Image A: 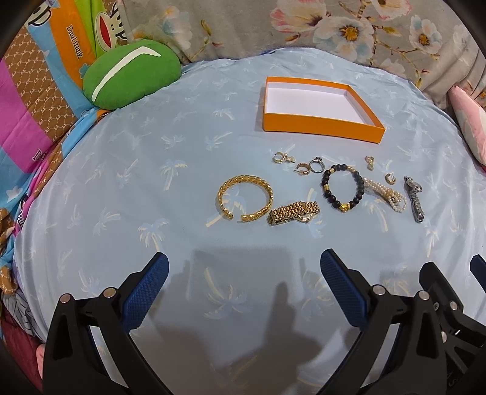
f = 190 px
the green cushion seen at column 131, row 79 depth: 425 mm
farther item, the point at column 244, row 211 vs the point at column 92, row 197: the point at column 92, row 197
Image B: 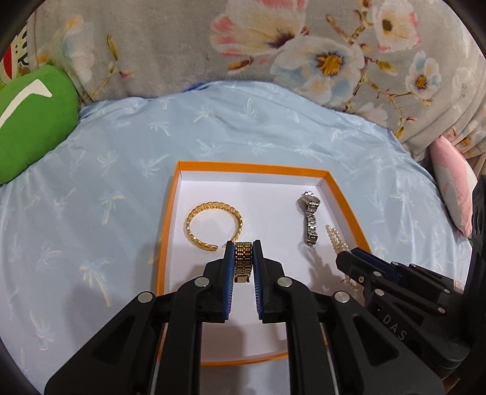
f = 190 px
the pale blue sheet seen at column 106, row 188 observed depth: 200 mm
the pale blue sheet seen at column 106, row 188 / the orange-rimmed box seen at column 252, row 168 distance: 197 mm
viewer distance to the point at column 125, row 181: 212 mm
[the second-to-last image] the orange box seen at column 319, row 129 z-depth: 261 mm
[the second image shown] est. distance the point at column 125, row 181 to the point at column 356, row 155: 415 mm
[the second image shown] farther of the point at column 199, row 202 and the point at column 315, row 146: the point at column 315, row 146
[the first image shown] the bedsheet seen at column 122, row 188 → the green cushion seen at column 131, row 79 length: 445 mm
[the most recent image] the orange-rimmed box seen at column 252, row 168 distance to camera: 233 mm
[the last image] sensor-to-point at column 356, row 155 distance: 330 mm
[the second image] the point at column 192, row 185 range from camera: 228 mm
